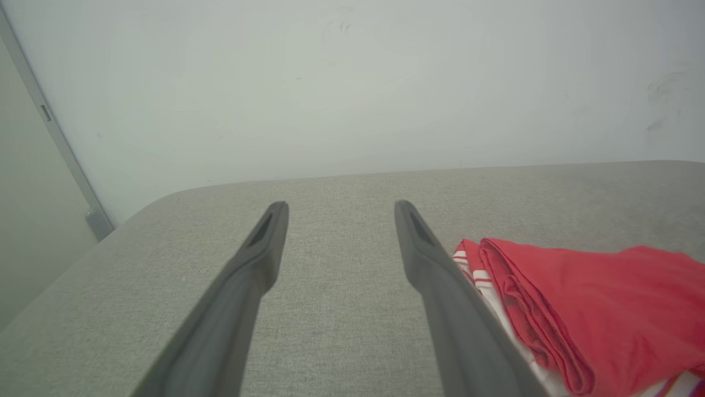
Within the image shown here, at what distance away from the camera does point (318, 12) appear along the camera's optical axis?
0.53 m

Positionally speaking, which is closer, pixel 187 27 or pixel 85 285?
pixel 85 285

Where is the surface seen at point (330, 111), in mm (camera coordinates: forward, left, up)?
(624, 51, 180)

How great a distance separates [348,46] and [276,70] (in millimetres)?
163

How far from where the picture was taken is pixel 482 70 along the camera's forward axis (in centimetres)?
58.1

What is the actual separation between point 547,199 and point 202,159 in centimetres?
73.4

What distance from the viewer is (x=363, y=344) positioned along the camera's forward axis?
213 millimetres

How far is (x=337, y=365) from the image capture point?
7.90 inches

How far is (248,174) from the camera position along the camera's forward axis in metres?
0.70

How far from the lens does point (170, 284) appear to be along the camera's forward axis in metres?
0.28

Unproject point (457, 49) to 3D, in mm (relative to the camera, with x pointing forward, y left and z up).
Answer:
(563, -221, 294)

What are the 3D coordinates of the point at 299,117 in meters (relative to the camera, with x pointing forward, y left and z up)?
(0.631, 0.123, 0.168)

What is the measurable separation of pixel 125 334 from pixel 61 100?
0.72m

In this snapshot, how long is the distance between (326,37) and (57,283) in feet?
1.92

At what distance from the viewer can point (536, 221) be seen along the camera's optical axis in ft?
1.07

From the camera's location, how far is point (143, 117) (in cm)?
63.5

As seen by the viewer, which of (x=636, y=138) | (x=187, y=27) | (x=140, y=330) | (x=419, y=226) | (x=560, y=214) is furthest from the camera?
(x=636, y=138)

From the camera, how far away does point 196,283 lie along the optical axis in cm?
27.8

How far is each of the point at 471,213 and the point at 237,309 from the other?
34.1 centimetres

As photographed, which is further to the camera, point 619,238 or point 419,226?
point 619,238

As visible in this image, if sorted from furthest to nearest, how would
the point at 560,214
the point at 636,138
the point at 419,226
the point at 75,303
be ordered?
the point at 636,138, the point at 560,214, the point at 75,303, the point at 419,226

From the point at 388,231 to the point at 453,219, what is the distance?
0.09m

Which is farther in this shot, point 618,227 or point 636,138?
point 636,138
